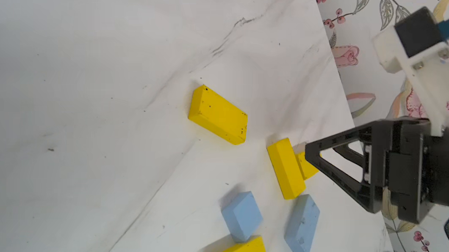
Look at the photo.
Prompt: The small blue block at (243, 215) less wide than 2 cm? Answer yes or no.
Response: no

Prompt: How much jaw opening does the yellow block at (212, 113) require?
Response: 3.2 cm

